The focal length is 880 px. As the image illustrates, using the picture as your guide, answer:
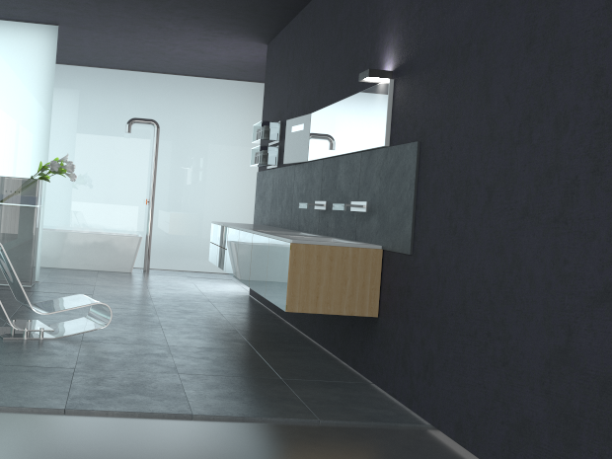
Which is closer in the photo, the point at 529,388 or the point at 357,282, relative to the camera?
the point at 529,388

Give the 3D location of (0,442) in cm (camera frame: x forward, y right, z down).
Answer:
(450, -160, 112)

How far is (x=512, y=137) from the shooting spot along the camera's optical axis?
4829mm

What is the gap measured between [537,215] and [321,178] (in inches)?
184

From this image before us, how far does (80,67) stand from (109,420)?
40.2 feet

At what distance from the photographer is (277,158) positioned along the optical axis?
38.0 feet

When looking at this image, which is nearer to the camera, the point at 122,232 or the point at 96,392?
the point at 96,392

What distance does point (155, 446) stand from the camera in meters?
4.72

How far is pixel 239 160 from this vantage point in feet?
55.7

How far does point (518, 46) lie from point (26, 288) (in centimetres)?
853

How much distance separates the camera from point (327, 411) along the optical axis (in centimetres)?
588

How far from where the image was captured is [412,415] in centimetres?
600

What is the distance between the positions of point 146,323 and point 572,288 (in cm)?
592

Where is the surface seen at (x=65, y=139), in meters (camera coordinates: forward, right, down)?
(16.24, -4.55, -1.70)

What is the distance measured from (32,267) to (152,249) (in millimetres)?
4984

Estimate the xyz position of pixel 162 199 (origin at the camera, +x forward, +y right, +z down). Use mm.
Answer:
(16669, -2763, -568)

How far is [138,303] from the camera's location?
36.0 ft

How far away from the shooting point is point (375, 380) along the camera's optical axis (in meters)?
6.91

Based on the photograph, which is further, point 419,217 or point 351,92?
point 351,92

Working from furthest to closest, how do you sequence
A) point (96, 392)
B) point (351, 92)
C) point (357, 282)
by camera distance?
1. point (351, 92)
2. point (357, 282)
3. point (96, 392)

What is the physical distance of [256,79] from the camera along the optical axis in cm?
1671

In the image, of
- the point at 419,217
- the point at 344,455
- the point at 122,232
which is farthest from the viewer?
the point at 122,232

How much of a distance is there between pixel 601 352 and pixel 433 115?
2.54 m
